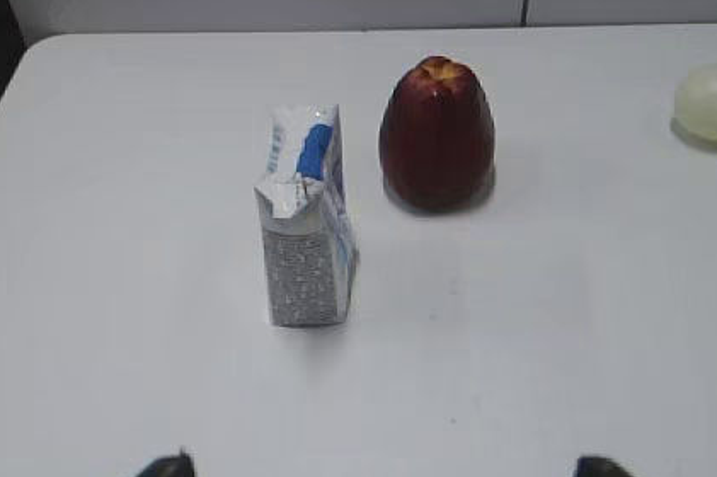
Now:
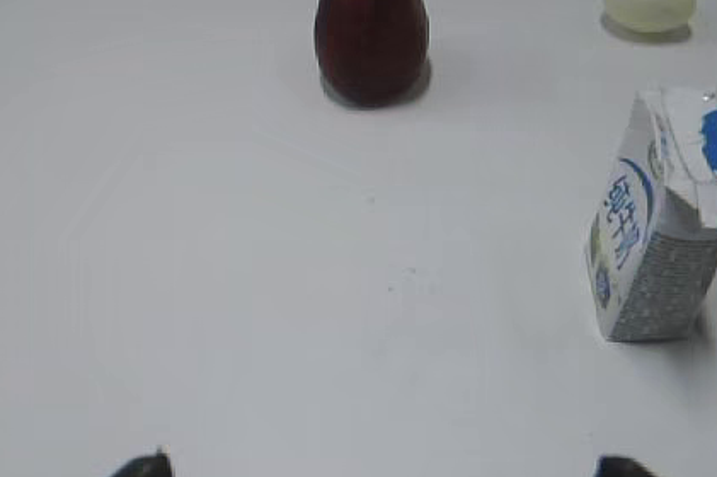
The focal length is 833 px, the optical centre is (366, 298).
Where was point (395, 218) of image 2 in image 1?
[451, 357]
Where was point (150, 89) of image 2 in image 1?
[197, 176]
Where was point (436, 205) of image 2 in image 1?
[494, 342]
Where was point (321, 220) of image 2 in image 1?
[373, 354]
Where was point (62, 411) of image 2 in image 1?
out of view
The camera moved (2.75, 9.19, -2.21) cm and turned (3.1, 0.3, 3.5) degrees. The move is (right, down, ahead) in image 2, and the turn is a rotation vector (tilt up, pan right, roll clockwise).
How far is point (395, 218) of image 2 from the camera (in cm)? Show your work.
In image 1: (451, 357)
Lens distortion: small
With the camera's turn undone = (451, 357) rotated by (-3.1, -0.3, -3.5) degrees = (452, 397)
Parallax in y = 397 − 218 = 179 px
Pixels from centre = 397 − 298 = 99 px
Depth = (focal length × move down − pixels from centre × move ahead) ÷ parallax = (833 × 9.19 − 99 × (-2.21)) ÷ 179 = (7655.27 − (-218.79)) ÷ 179 = 7874.06 ÷ 179 = 44.0 cm
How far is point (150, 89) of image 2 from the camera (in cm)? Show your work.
In image 1: (197, 176)
Lens distortion: small
With the camera's turn undone = (197, 176) rotated by (-3.1, -0.3, -3.5) degrees = (188, 232)
Parallax in y = 232 − 89 = 143 px
Pixels from centre = 232 − 298 = -66 px
Depth = (focal length × move down − pixels from centre × move ahead) ÷ parallax = (833 × 9.19 − (-66) × (-2.21)) ÷ 143 = (7655.27 − 145.86) ÷ 143 = 7509.41 ÷ 143 = 52.5 cm
